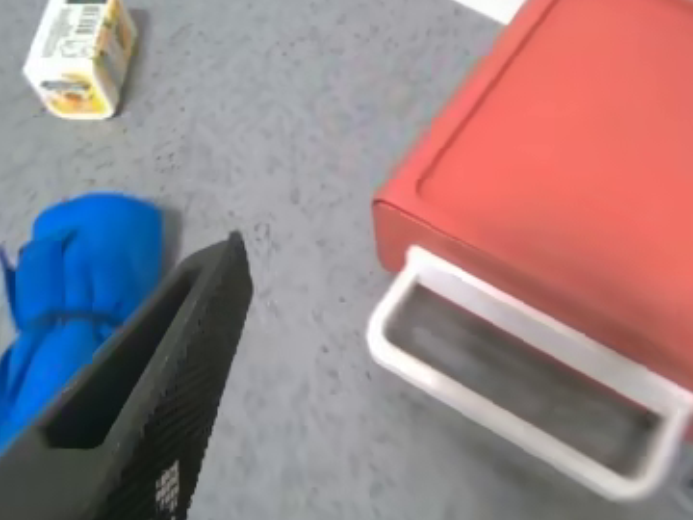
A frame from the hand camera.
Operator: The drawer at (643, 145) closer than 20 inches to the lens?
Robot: yep
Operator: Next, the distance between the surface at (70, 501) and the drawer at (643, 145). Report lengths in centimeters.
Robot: 30 centimeters
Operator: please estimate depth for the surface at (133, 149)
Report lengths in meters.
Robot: 0.42 meters
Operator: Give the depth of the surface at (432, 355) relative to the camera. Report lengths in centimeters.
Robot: 33 centimeters
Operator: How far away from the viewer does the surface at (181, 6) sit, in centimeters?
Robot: 48 centimeters
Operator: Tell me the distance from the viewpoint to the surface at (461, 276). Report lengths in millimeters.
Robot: 295 millimeters
